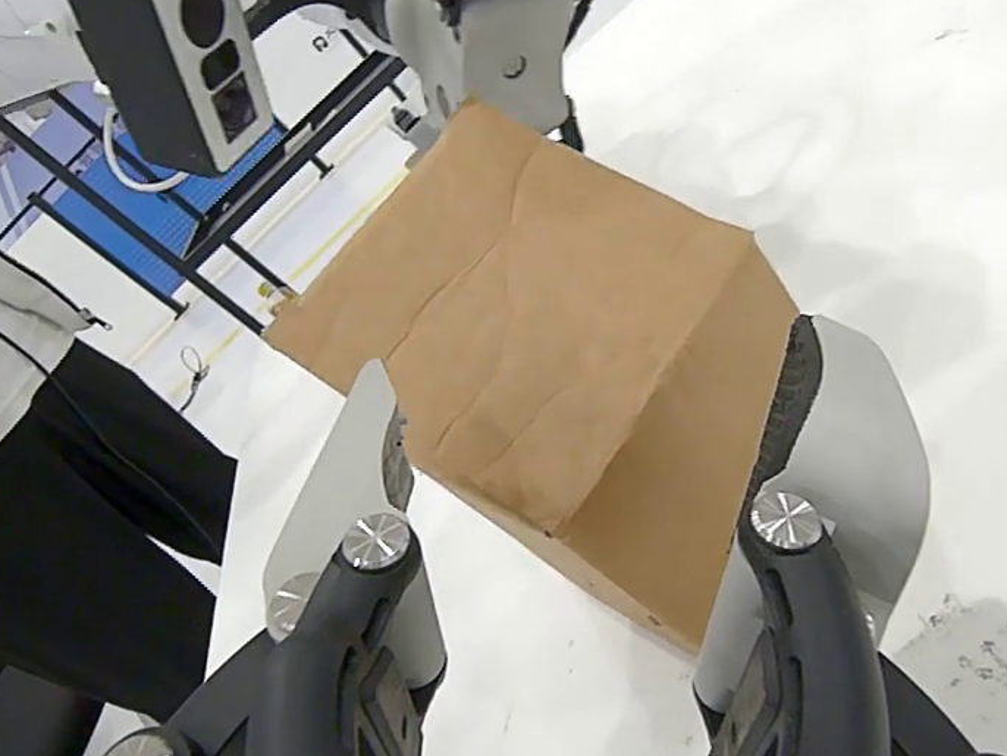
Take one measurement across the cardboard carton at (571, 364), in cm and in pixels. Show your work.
True size ≈ 8.3 cm
Endpoints: (471, 504), (686, 207)
Size in pixels = √((686 − 471)² + (504 − 207)²) = 367 px
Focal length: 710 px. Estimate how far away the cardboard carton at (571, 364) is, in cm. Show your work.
Distance from the camera = focal length × true size / size in pixels = 710 × 8.3 / 367 = 16.1 cm
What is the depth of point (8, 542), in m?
0.672
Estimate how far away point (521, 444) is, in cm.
15.1
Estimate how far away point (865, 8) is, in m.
0.347
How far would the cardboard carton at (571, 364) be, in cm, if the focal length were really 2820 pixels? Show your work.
Distance from the camera = focal length × true size / size in pixels = 2820 × 8.3 / 367 = 63.8 cm
